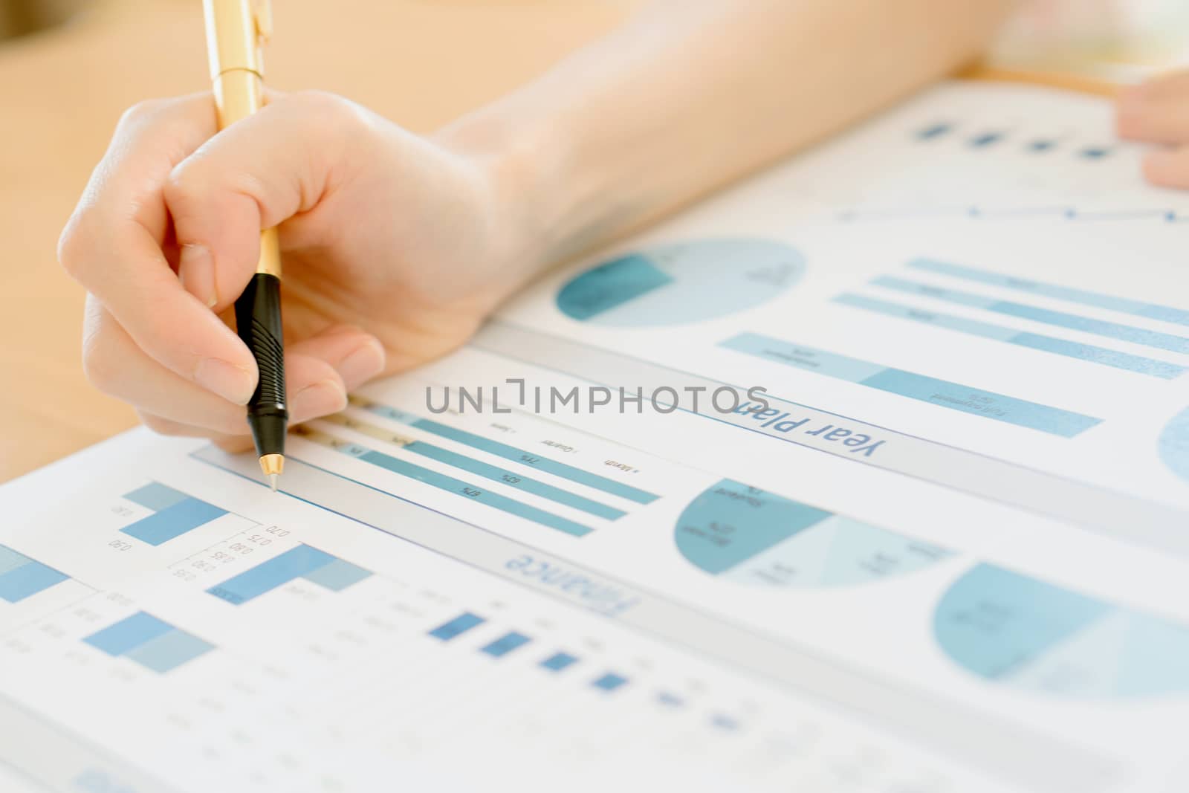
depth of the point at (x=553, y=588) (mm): 339
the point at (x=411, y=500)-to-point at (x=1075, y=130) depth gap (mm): 124
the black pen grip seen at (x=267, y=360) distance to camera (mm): 376
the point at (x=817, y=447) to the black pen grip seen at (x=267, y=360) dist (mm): 113
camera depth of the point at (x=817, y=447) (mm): 368
